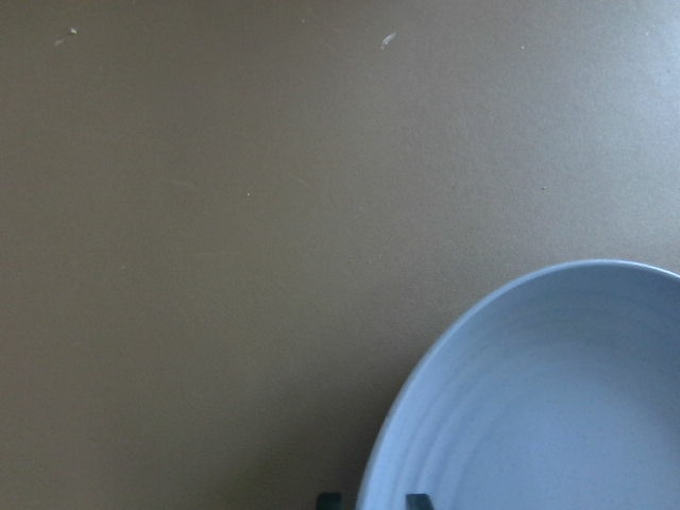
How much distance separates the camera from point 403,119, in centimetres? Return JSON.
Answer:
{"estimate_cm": 22.2}
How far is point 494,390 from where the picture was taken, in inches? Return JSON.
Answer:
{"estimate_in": 7.6}
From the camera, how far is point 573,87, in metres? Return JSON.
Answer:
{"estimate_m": 0.256}
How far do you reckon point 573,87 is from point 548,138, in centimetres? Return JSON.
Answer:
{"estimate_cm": 3.8}
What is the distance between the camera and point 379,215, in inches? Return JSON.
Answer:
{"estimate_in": 8.1}
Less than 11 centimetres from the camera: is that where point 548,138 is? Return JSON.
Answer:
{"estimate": false}
